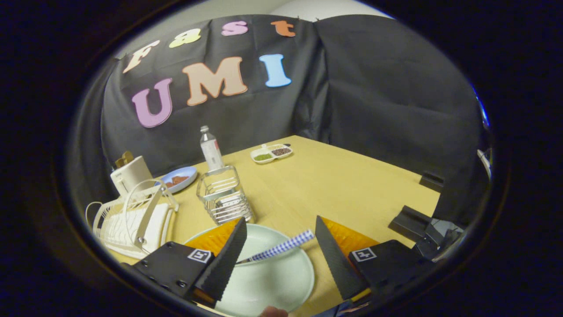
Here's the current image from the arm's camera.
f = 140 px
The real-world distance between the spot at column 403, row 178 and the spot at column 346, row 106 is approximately 78.2 cm.
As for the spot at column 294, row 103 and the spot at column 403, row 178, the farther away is the spot at column 294, row 103.
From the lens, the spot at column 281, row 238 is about 19.1 cm away.
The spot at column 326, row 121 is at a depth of 99.1 cm.
